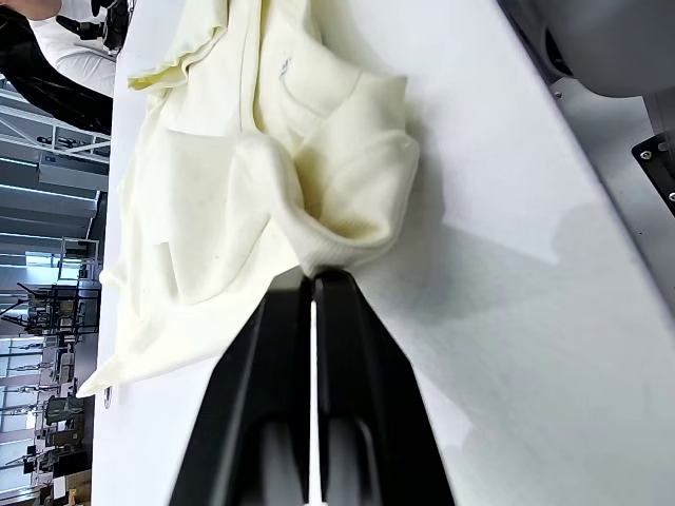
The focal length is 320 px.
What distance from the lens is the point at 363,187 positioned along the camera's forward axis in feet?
0.314

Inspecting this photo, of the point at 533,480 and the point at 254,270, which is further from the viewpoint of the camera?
the point at 254,270

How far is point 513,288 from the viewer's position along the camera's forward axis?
0.087m

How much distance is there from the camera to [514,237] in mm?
87

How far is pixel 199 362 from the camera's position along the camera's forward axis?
0.694 feet

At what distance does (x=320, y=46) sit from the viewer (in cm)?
13.1

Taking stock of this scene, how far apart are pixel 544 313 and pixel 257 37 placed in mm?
205

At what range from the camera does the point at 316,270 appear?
0.283ft

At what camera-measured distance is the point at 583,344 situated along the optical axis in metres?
0.077

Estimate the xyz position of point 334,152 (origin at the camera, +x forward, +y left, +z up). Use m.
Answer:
(0.103, 0.001, 0.037)

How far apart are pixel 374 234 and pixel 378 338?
36 mm

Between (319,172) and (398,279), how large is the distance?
0.148 ft

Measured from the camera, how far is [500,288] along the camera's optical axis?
0.292 feet

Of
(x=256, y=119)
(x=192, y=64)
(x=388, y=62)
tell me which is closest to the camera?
(x=388, y=62)

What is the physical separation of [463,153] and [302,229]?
0.180ft

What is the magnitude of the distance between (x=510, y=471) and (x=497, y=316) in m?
0.041

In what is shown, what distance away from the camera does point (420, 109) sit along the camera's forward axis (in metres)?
0.110

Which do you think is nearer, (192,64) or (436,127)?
(436,127)

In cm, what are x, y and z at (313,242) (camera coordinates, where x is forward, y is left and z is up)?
(8.6, 0.6, 0.7)

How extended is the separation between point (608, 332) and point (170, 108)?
0.378m

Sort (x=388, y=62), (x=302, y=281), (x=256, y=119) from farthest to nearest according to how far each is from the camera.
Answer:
(x=256, y=119) > (x=388, y=62) > (x=302, y=281)

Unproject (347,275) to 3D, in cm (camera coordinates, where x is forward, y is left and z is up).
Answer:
(7.9, -0.3, -0.2)
